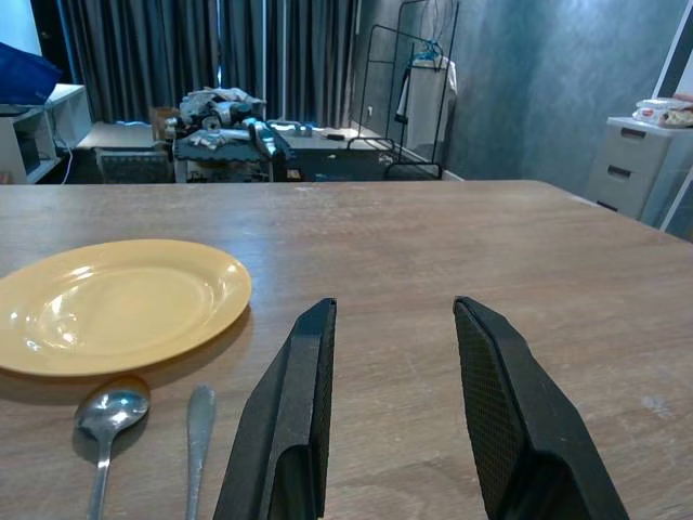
**What's the distance from my viewpoint to the point at (303, 324) in centimeters? Leave out the unit.**
9.1

**How far is the point at (353, 185) from me, looking through this camera in centimeters? Leave out the unit.**
73.7

**closest to cam between the point at (226, 285) and the point at (97, 198)?**
point at (226, 285)

**dist the point at (303, 324) to the point at (353, 185) in centimeters? Leave out the unit.**
65.8

**Relative to the camera, is the point at (645, 117) farther off than the point at (280, 295)?**
Yes

